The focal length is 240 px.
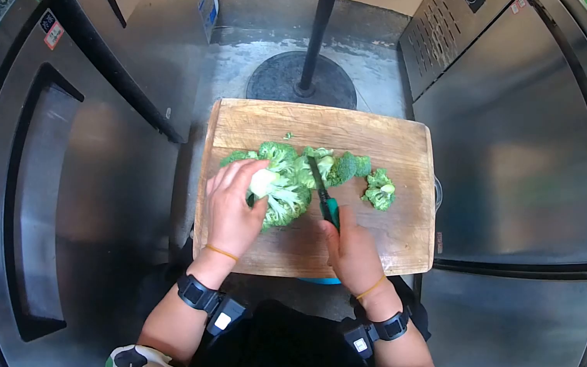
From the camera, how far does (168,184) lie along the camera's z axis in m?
0.582

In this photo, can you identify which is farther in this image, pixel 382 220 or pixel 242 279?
pixel 242 279

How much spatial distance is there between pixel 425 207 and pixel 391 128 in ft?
0.613

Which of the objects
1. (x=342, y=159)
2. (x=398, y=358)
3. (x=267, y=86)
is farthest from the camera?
(x=267, y=86)

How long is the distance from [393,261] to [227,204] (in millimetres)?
342

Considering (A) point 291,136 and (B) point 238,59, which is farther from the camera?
(B) point 238,59

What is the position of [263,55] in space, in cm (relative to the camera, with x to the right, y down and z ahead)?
(-13.7, -54.3, 90.5)

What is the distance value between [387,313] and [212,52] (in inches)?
42.37

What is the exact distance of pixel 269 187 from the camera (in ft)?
1.075

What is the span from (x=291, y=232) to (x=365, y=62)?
0.901 meters

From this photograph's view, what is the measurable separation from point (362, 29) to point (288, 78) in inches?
16.33

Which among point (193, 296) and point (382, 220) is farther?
point (382, 220)

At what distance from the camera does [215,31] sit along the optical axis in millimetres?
849

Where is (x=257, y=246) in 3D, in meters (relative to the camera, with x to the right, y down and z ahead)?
(-0.066, 0.113, 0.418)

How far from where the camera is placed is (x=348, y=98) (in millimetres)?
847

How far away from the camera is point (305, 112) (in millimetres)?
464

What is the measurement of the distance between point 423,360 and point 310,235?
0.956 ft

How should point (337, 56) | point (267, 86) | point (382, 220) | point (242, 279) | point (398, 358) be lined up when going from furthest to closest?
1. point (337, 56)
2. point (267, 86)
3. point (242, 279)
4. point (382, 220)
5. point (398, 358)

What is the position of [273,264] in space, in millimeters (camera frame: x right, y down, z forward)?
(-36, 144, 410)

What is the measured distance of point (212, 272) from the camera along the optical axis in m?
0.263

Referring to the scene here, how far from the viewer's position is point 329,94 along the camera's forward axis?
82.6 cm

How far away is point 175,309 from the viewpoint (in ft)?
0.786

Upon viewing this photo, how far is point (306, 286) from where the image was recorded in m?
0.775
